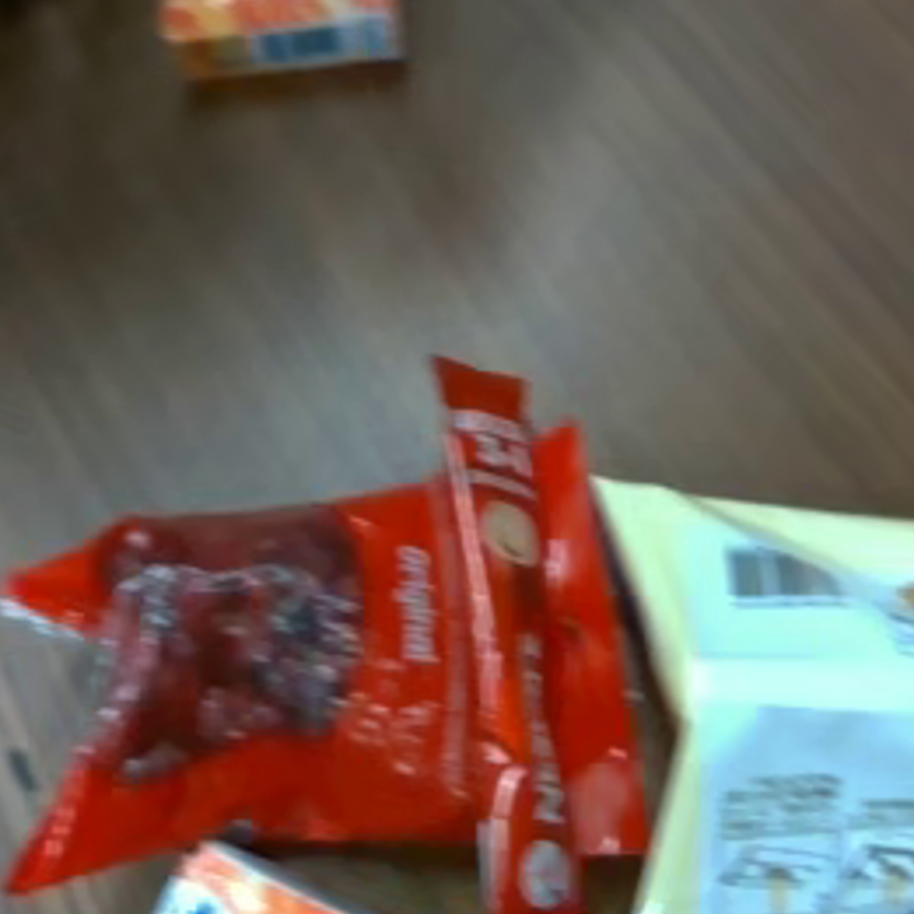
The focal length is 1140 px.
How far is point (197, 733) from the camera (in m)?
0.276
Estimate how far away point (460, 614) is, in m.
0.281
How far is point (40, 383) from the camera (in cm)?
35.1
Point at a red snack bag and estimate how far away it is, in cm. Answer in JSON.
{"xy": [534, 898], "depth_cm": 25.5}
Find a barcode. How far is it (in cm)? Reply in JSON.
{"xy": [768, 576], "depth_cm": 27.1}
